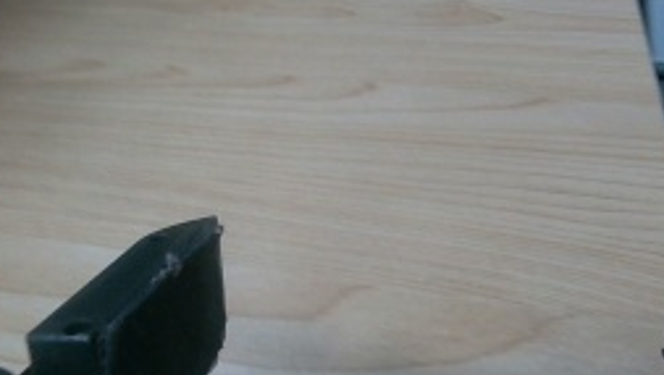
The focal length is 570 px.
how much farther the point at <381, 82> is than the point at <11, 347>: 8cm.
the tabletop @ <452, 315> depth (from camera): 14cm.
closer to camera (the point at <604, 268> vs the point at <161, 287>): The point at <161, 287>.
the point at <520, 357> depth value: 13cm.
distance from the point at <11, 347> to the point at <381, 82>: 15cm.
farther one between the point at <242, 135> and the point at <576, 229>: The point at <242, 135>.
